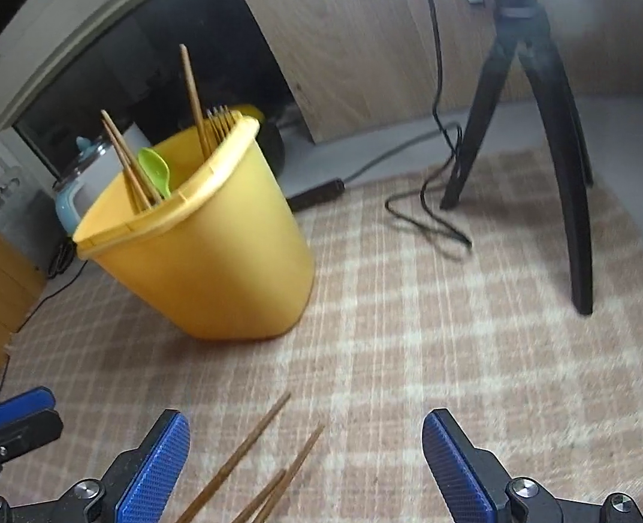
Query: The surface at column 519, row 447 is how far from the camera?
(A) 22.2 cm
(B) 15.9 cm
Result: (B)
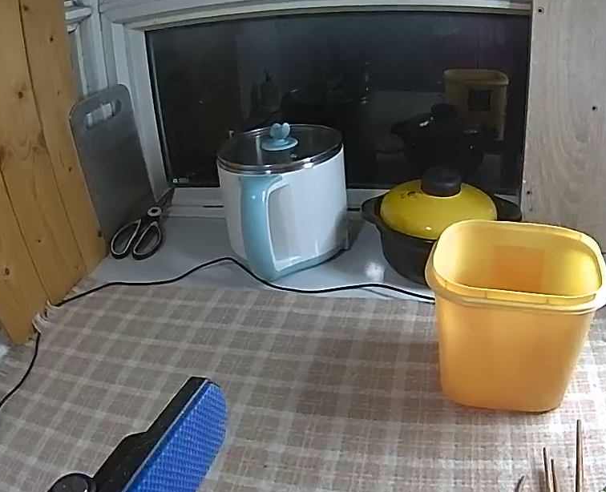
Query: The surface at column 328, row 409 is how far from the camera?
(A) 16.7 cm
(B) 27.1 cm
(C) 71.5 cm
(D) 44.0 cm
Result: (D)
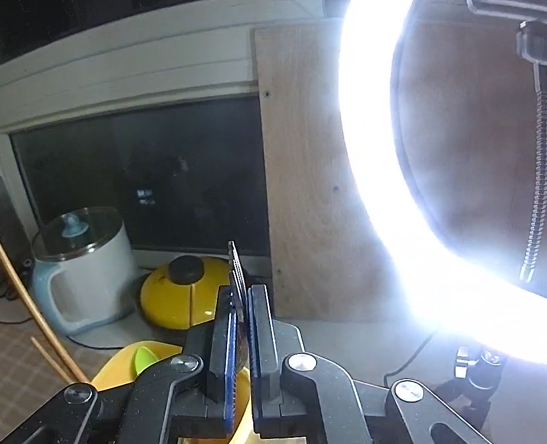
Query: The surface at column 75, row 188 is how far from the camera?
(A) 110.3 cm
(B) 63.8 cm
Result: (B)
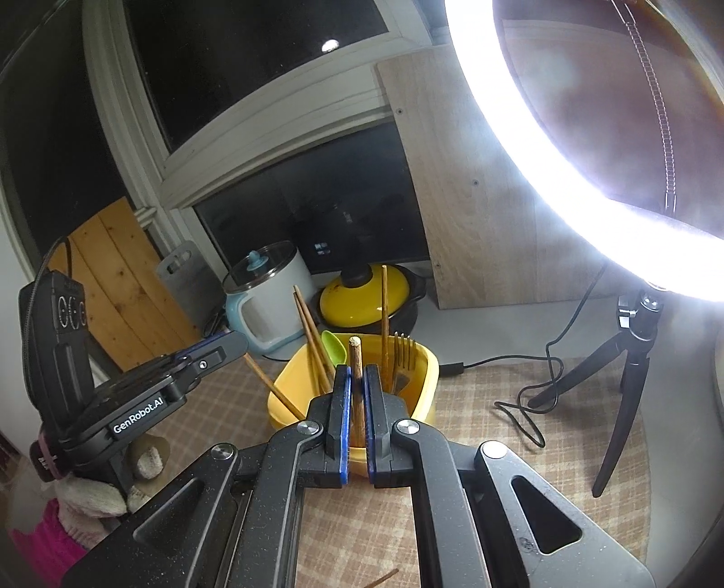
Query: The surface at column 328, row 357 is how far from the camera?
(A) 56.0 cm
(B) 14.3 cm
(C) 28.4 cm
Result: (C)
